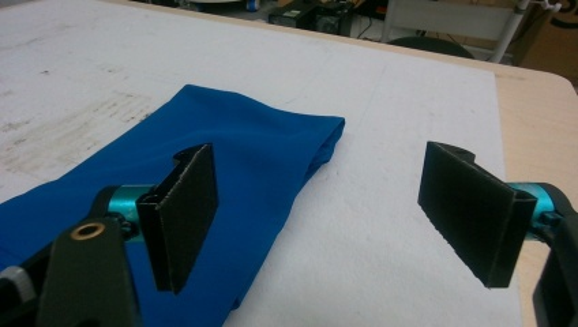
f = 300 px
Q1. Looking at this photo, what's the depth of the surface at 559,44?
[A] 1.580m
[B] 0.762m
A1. A

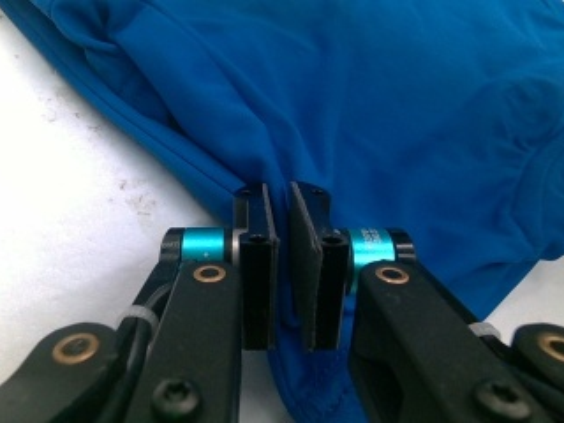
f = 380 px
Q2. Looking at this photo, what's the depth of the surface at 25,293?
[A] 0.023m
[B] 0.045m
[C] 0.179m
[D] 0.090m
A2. D

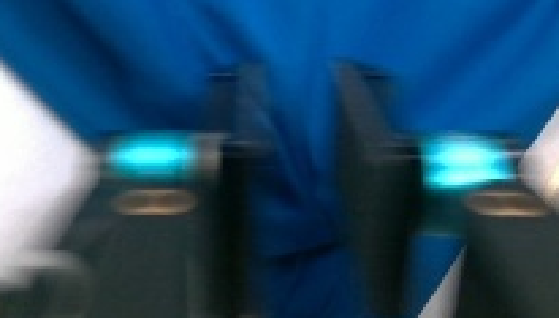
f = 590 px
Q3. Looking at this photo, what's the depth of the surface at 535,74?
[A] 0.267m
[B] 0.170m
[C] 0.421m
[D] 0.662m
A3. B

